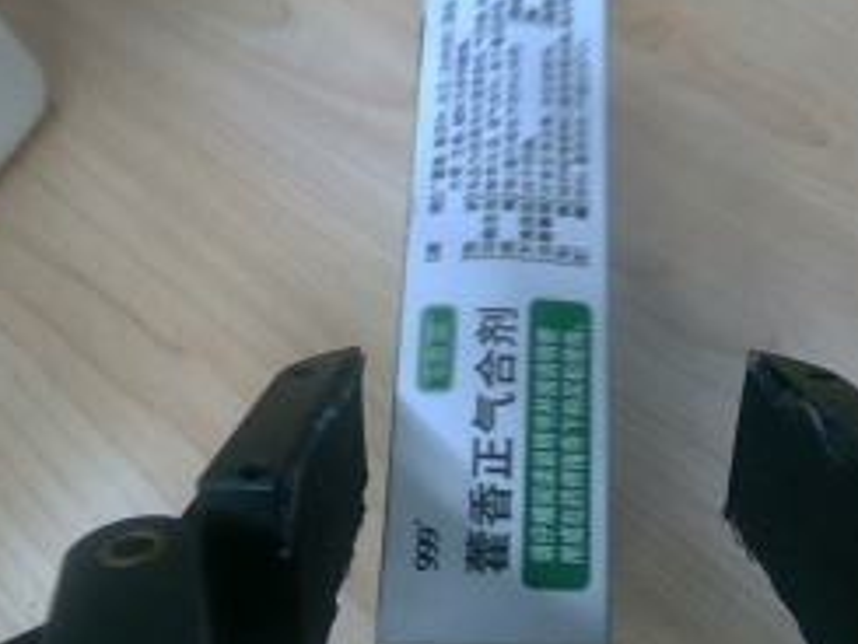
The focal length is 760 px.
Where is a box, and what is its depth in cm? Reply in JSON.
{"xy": [495, 593], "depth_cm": 9.1}
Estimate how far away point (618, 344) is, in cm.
19.5
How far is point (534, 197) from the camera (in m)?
0.103
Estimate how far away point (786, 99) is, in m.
0.212
